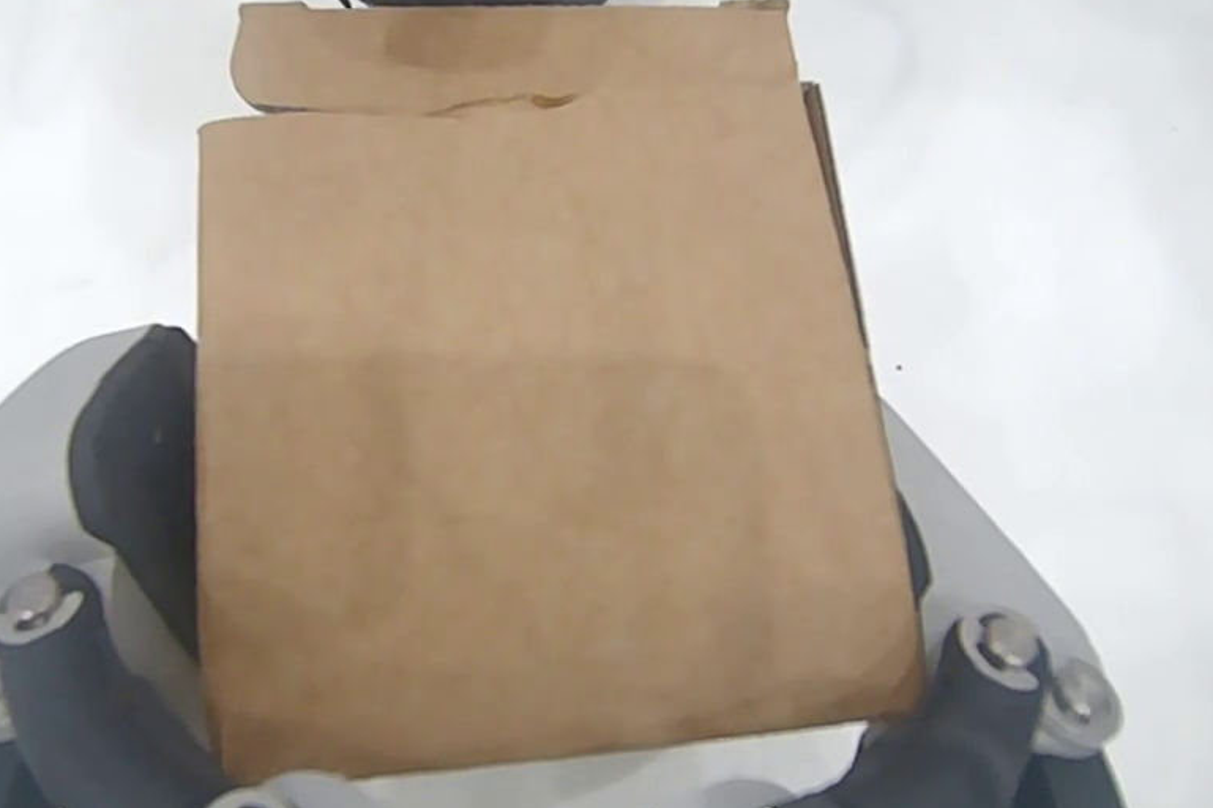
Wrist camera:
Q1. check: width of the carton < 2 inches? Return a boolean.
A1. False

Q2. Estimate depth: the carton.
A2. 3.5 inches

